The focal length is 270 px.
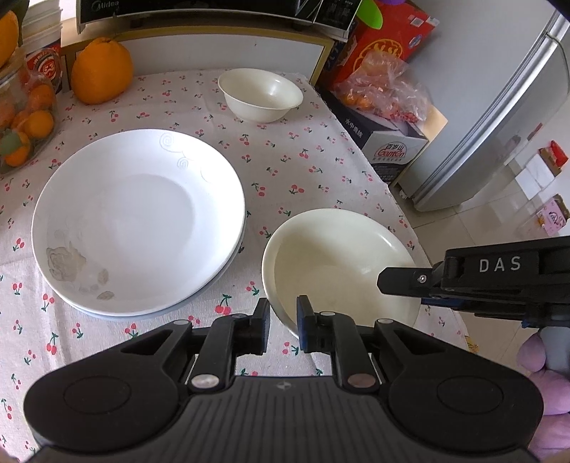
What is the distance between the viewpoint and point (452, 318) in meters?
0.257

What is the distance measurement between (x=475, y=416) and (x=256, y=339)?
0.082 m

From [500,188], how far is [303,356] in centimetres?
218.2

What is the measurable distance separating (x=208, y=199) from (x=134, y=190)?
6.8 cm

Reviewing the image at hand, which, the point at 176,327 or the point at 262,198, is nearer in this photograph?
the point at 176,327

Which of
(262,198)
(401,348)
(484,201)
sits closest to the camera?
(401,348)

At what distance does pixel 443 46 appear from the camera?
497 millimetres

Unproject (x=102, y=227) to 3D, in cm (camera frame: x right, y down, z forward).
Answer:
(-14.4, -1.1, 17.5)

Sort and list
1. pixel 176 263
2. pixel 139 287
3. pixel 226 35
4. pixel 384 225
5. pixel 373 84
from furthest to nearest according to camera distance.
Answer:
pixel 373 84, pixel 226 35, pixel 384 225, pixel 176 263, pixel 139 287

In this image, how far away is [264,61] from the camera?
418 millimetres

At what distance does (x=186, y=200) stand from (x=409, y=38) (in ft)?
2.365

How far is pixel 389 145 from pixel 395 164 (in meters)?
0.116

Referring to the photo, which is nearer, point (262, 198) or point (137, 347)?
point (137, 347)

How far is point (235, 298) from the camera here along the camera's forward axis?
0.206 m

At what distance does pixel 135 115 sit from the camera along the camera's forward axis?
27.4 centimetres

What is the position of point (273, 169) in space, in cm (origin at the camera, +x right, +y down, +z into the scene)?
(-1.1, -8.1, 29.1)

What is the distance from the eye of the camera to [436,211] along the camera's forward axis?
89.7cm

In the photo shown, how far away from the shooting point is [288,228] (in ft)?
0.618

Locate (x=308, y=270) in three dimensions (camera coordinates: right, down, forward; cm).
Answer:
(1.9, 2.2, 19.9)

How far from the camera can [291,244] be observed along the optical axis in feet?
0.625

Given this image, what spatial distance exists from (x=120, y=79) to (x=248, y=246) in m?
0.292

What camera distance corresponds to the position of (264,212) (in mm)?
256

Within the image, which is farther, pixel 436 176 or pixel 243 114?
pixel 436 176
